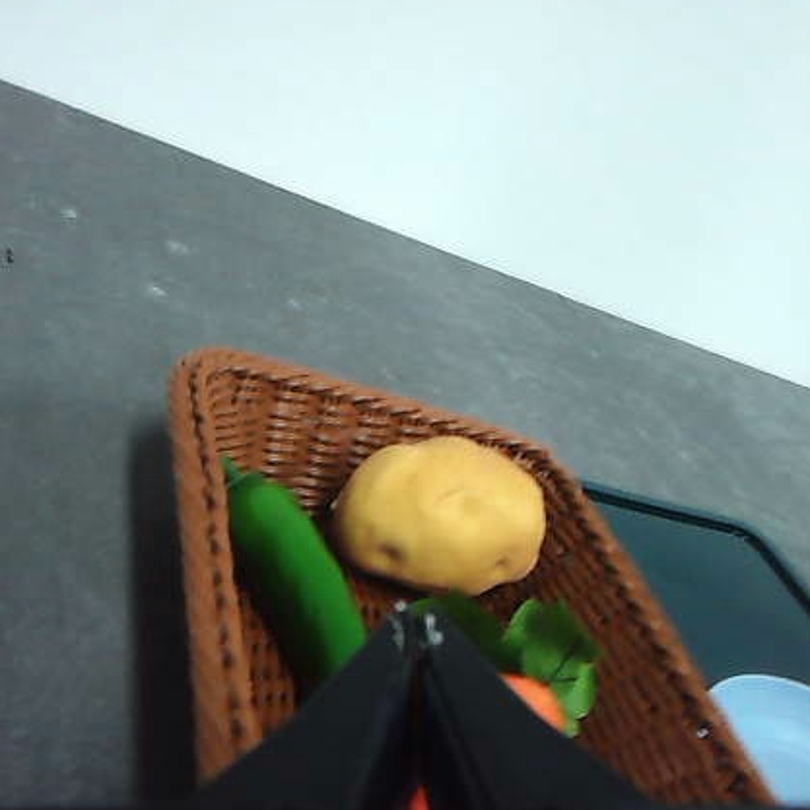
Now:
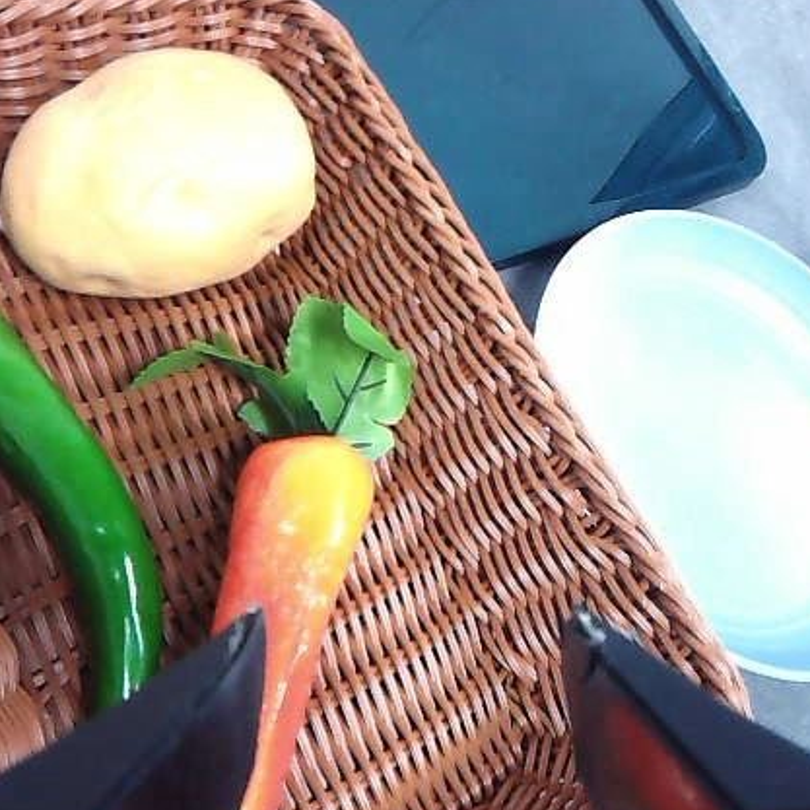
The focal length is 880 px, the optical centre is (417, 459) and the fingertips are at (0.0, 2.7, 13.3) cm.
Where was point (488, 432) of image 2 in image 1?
[660, 750]
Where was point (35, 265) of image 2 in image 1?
[348, 535]
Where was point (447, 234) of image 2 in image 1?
[636, 595]
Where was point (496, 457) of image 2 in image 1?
[665, 771]
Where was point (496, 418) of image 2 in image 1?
[667, 736]
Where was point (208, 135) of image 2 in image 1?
[488, 480]
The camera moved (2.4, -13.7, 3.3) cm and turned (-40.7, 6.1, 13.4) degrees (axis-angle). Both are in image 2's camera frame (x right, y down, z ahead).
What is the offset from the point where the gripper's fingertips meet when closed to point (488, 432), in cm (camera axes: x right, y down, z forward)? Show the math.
Same point in image 1: (660, 750)
Lens distortion: small
With the camera's turn undone = (660, 750) rotated by (40.7, -6.1, -13.4) degrees = (552, 45)
Shift in y = 45 - 432 = -387 px
Pixels from centre = 45 - 459 = -414 px
Depth = (focal length * move down - pixels from centre * move ahead) / shift = (880 * (-13.7) - (-414) * 3.3) / (-387) = (-12056 - (-1366.2)) / (-387) = -10689.8 / (-387) = 27.6 cm
Right of the camera = (x - centre x) * depth / focal length = (488 - 417) * 27.6 / 880 = 2.2 cm
Down from the camera = (y - centre y) * depth / focal length = (432 - 459) * 27.6 / 880 = -0.8 cm
Offset = (right, down, depth) - fingertips = (2.2, -0.8, 27.6) - (0.0, 2.7, 13.3) = (2.2, -3.5, 14.3) cm
Would closing now pinch that exact spot? no
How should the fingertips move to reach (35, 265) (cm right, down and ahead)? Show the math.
Same point in image 1: (348, 535)
Lens distortion: small
With the camera's turn undone = (348, 535) rotated by (40.7, -6.1, -13.4) degrees = (160, -139)
Shift in y = -139 - 265 = -404 px
Pixels from centre = -139 - 459 = -598 px
Depth = (focal length * move down - pixels from centre * move ahead) / shift = (880 * (-13.7) - (-598) * 3.3) / (-404) = (-12056 - (-1973.4)) / (-404) = -10082.6 / (-404) = 25.0 cm
Right of the camera ≈ -10.7 cm
Down from the camera ≈ -5.5 cm
Offset = (right, down, depth) - fingertips = (-10.7, -5.5, 25.0) - (0.0, 2.7, 13.3) = (-10.7, -8.2, 11.7) cm
Would closing now pinch that exact spot? no
